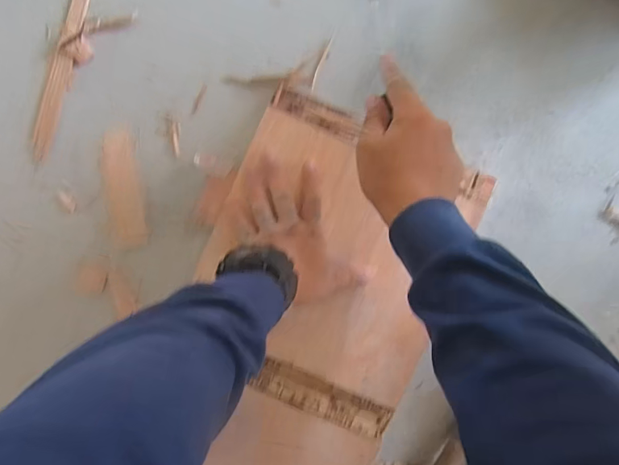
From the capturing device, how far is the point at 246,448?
478 millimetres

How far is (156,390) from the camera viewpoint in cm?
20.2

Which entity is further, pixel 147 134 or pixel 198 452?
pixel 147 134

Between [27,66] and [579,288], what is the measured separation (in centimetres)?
69.5

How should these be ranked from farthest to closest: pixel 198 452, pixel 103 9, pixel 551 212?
pixel 551 212 > pixel 103 9 > pixel 198 452

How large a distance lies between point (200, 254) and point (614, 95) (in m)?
0.534

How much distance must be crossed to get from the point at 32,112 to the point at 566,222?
2.090 feet

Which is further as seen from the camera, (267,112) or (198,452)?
(267,112)

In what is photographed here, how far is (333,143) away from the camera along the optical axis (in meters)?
0.462

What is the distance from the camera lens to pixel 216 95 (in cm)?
46.4

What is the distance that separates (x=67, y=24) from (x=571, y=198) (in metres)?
0.619

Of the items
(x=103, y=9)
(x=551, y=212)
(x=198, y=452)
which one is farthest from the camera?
(x=551, y=212)

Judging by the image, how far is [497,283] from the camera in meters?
0.250

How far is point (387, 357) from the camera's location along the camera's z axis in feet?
1.543

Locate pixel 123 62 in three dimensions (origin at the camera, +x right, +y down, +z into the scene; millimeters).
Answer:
(-210, -191, 458)

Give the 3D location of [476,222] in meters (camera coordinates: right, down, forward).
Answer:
(0.191, -0.012, 0.473)

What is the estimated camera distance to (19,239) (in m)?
0.465

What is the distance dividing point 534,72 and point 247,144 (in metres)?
0.350

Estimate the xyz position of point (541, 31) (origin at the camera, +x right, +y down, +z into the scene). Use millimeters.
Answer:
(272, -235, 483)

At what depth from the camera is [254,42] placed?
1.560ft

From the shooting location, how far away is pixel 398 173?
12.86 inches

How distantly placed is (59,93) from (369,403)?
1.626ft
